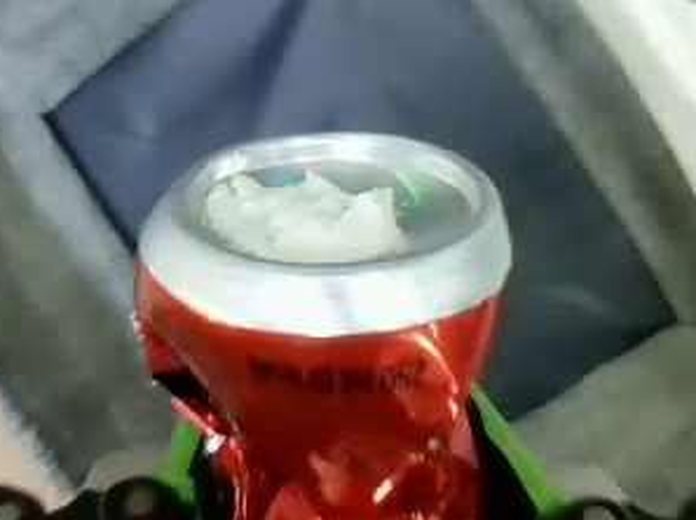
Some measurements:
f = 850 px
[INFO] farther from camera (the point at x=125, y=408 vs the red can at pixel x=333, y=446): The point at x=125, y=408.
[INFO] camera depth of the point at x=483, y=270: 9.8 cm.
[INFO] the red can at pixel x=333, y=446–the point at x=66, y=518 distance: 4.0 cm.
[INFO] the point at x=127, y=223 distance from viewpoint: 33.1 cm.
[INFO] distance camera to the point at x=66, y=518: 11.1 cm.
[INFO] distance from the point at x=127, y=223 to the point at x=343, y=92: 10.1 cm.
